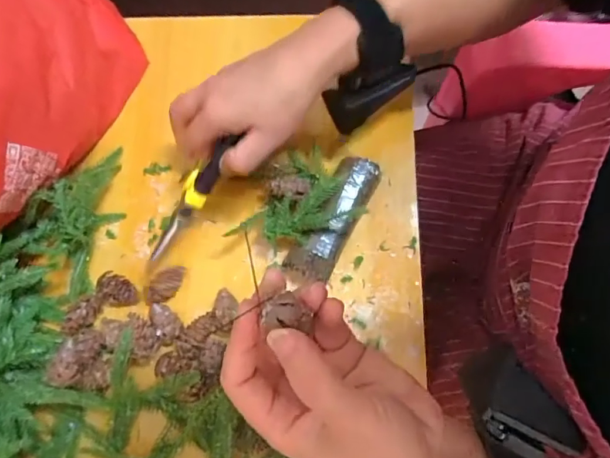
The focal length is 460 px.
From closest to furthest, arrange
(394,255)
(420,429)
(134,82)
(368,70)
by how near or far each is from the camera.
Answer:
(420,429)
(368,70)
(394,255)
(134,82)

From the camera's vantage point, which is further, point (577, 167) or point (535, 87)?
point (535, 87)

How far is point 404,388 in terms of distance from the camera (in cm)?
24.1

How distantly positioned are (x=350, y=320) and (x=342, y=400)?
181 mm

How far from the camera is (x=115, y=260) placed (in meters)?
0.408

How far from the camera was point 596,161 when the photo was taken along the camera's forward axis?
0.730 ft

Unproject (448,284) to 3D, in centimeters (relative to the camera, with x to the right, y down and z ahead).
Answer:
(14.4, 5.6, 45.3)

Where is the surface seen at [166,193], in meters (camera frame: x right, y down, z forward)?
(-0.121, -0.031, 0.415)

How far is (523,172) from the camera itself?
0.433m

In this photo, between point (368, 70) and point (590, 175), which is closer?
point (590, 175)

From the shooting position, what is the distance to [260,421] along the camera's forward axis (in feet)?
0.727

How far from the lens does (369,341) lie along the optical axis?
0.376 metres

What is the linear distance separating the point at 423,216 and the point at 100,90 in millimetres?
312

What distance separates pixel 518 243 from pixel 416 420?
140mm

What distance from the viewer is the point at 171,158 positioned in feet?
1.385

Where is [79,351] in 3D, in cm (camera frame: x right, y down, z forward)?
(-16.9, 9.2, 36.3)

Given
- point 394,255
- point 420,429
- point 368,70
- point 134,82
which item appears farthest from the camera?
point 134,82

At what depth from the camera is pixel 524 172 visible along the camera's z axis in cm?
43.4

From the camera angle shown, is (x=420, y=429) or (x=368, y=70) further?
(x=368, y=70)

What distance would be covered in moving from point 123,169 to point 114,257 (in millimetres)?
79

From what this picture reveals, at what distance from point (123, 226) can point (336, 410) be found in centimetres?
28.6

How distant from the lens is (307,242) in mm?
373

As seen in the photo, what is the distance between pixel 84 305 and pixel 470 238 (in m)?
0.348
